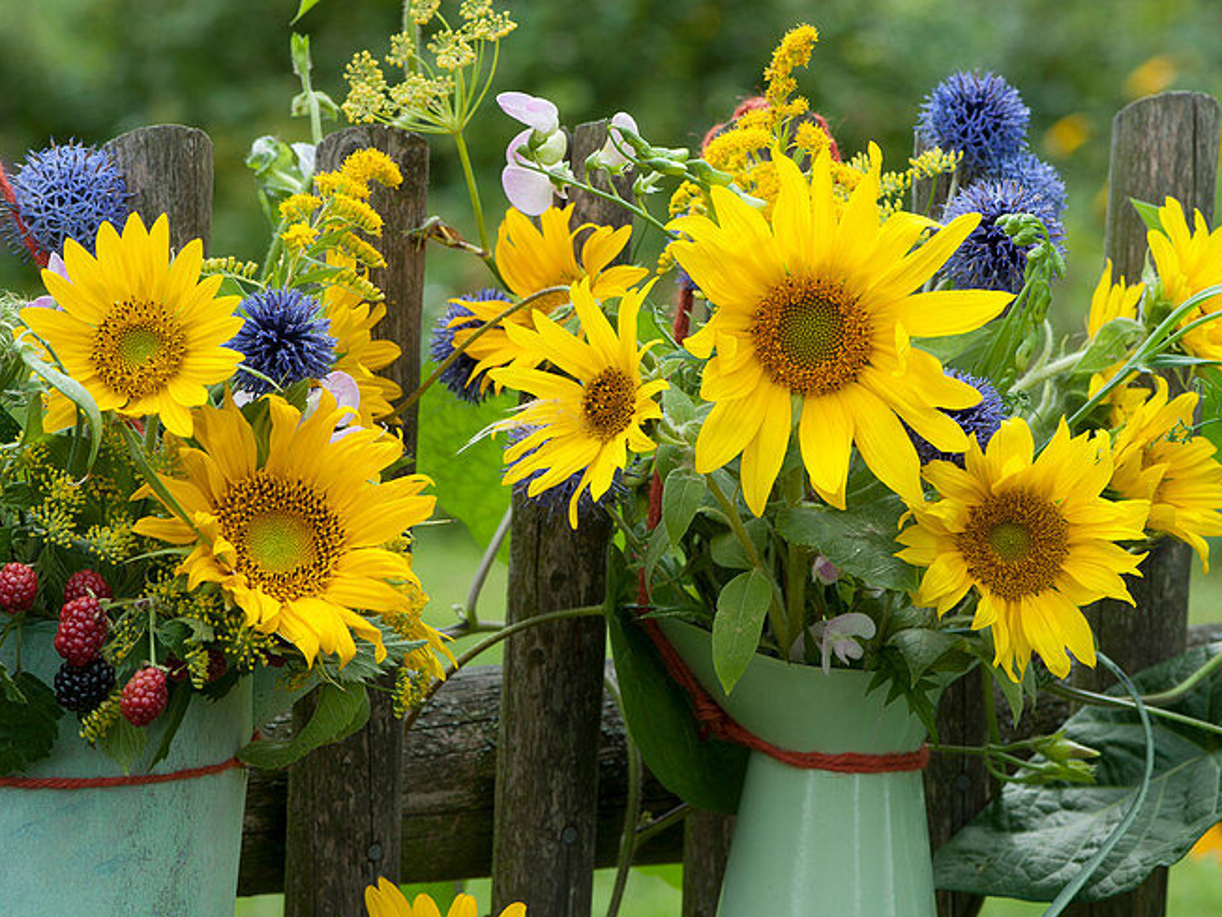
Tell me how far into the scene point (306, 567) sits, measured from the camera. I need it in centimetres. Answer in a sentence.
From where the picture was taken, point (306, 567) is about 114.1 centimetres away.
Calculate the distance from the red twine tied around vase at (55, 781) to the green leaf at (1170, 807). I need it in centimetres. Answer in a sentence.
The vector from the red twine tied around vase at (55, 781) to the green leaf at (1170, 807) has a length of 53.5 centimetres.
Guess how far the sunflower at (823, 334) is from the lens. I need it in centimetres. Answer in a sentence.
From the lens, the sunflower at (823, 334) is about 112.3 centimetres away.
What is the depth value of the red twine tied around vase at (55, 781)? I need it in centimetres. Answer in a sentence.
Measured from the camera, the red twine tied around vase at (55, 781) is 117.7 centimetres away.
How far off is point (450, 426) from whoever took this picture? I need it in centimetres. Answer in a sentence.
The camera sees point (450, 426) at a depth of 142.6 centimetres.
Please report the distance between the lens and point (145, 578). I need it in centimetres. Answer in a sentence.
The scene depth at point (145, 578) is 116.9 centimetres.
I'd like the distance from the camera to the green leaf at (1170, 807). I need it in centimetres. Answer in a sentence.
The distance from the camera to the green leaf at (1170, 807) is 138.3 centimetres.
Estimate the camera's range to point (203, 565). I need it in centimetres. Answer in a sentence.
Relative to the camera, point (203, 565) sits at a depth of 111.7 centimetres.
